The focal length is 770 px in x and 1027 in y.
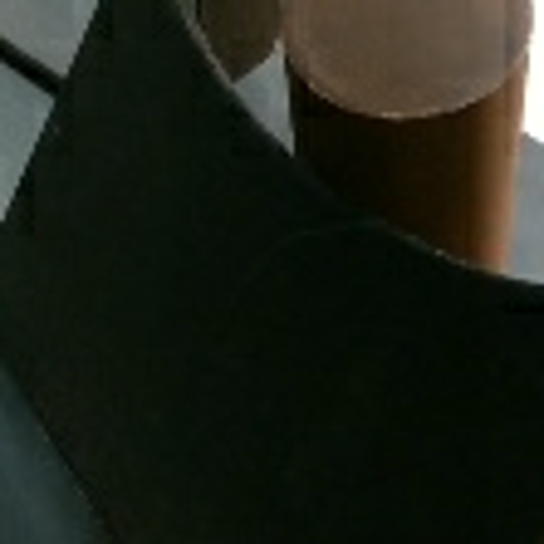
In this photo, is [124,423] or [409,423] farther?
[124,423]

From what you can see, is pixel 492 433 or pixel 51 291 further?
pixel 51 291

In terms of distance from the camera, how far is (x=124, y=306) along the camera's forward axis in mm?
140

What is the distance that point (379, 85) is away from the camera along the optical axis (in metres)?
0.116

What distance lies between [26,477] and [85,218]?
0.040m

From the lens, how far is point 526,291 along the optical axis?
9.7 cm

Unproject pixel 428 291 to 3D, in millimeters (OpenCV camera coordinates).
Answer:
(22, 2, 105)

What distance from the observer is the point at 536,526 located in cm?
9.0

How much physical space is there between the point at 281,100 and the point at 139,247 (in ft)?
1.260

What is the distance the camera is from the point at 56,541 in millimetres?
119

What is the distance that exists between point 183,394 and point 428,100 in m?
0.053

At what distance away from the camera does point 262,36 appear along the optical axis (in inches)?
6.46

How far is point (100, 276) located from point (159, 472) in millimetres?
33

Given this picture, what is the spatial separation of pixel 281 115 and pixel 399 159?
15.58 inches

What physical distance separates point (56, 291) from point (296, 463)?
0.207ft

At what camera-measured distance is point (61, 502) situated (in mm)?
129

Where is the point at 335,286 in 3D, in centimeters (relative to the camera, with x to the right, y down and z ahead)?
(1.0, 0.2, 11.4)

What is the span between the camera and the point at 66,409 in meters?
0.144

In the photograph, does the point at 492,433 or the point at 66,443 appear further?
the point at 66,443

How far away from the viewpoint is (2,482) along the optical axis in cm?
12.3

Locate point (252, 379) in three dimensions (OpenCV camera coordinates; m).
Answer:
(-0.003, 0.013, 0.120)

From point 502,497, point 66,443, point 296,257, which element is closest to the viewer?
point 502,497

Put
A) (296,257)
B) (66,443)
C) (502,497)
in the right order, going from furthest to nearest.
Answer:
(66,443) > (296,257) > (502,497)
